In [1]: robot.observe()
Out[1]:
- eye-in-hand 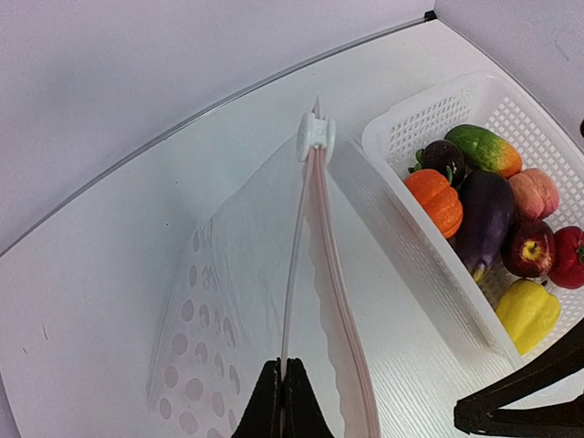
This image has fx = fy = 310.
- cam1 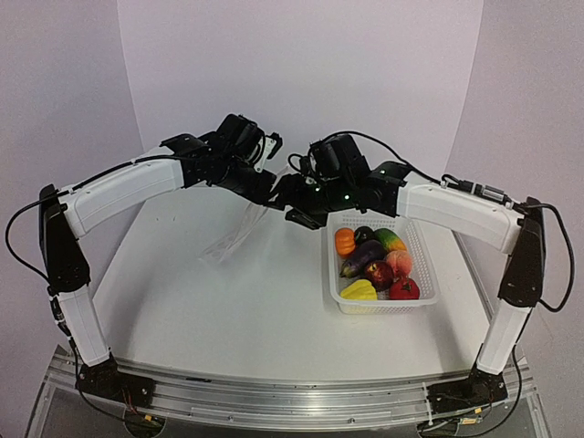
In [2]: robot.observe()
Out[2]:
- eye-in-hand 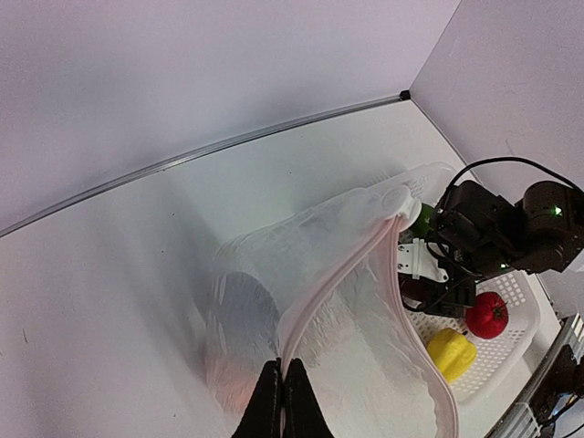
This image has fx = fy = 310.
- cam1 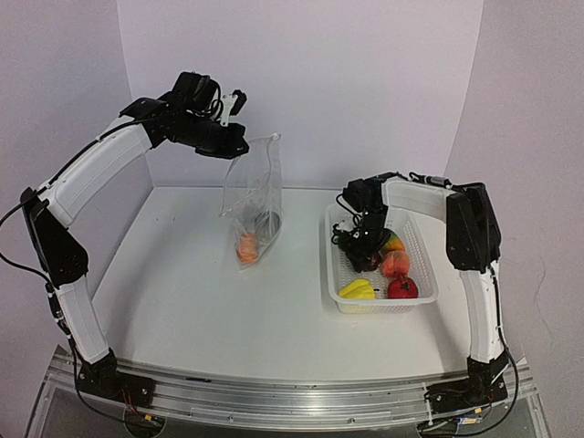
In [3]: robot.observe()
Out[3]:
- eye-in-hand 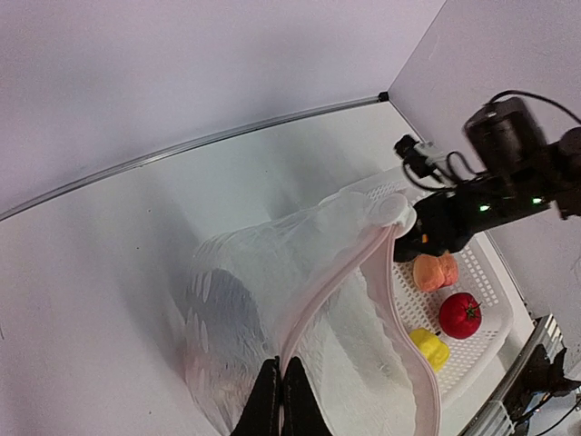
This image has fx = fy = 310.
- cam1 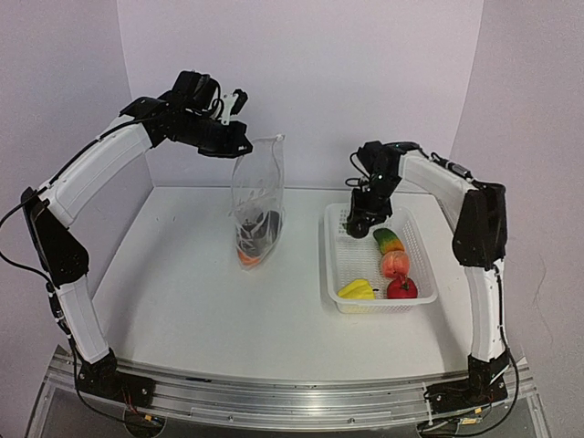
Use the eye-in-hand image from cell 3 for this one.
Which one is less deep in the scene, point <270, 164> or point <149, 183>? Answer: point <149, 183>
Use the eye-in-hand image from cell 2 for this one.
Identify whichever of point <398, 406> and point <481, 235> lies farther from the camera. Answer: point <398, 406>
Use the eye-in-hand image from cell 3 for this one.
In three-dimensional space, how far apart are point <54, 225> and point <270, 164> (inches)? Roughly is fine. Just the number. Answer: 16
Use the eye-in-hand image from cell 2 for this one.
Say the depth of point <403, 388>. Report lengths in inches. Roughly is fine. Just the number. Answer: 15
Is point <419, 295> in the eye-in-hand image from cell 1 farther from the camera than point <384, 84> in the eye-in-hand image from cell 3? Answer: No
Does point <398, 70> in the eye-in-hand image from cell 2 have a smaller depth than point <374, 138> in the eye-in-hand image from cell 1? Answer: No
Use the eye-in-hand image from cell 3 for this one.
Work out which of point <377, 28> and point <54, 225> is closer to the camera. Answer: point <54, 225>
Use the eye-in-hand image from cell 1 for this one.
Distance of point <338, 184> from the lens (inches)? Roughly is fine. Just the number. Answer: 16
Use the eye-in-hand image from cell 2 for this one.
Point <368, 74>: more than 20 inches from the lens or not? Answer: Yes
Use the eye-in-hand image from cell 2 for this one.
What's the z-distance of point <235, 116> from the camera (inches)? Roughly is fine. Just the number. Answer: 21
